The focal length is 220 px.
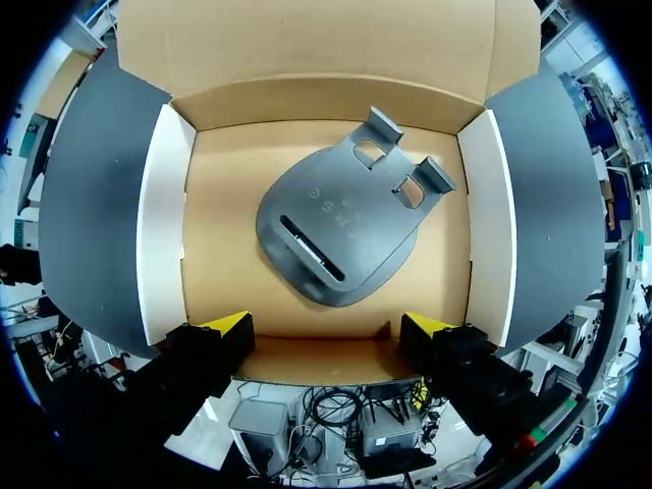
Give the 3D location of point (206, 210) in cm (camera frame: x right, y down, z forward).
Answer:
(-7.3, -1.7, 11.4)

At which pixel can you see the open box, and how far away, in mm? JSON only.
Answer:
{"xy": [163, 234], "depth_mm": 96}

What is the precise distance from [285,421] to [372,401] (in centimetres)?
38.1

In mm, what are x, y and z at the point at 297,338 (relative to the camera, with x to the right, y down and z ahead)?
(-17, 57, 113)

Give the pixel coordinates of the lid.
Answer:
[306,41]

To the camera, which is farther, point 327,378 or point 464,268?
point 464,268

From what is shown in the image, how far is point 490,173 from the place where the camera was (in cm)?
9.1

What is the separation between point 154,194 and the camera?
87mm

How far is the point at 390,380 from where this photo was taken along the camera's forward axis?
0.076 m

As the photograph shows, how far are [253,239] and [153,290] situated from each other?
2.61 inches

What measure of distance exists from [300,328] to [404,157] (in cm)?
10.5

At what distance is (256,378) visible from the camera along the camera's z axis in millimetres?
76

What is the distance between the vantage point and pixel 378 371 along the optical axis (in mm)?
83

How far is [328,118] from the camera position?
4.54 inches

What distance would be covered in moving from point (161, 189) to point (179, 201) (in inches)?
0.68

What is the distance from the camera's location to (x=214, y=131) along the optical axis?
4.56 inches

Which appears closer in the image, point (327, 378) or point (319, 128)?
point (327, 378)

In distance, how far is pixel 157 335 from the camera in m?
0.082
